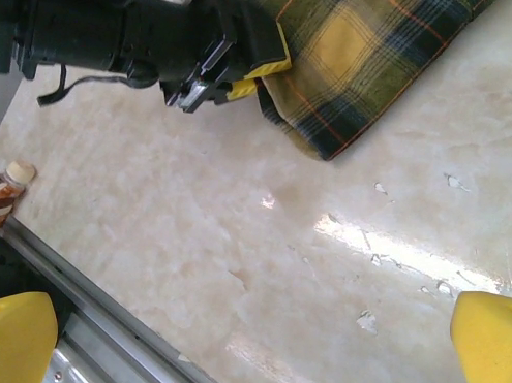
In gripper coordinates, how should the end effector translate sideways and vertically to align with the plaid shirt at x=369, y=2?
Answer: Right: 9.0cm and up: 4.6cm
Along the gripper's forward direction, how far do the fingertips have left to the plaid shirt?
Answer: Roughly 25.9cm
